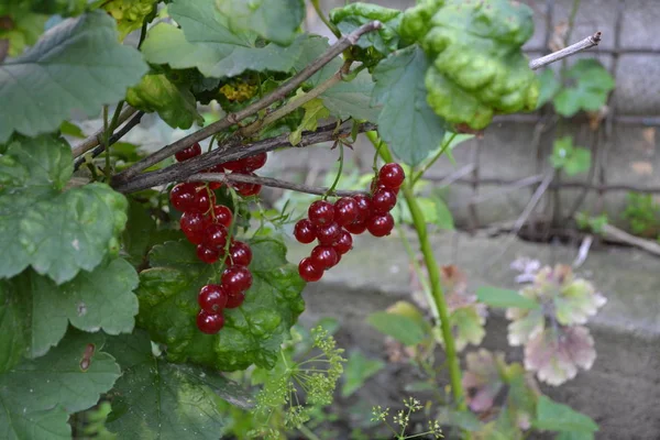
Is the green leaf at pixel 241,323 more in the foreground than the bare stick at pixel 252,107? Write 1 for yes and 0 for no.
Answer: 0
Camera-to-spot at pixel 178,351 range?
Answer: 15.6 in
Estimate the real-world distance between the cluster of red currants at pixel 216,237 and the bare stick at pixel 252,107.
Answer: 2.4 in
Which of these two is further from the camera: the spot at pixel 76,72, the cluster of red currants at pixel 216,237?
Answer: the cluster of red currants at pixel 216,237
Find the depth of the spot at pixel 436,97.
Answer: 12.2 in
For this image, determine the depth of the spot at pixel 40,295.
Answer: 13.4 in
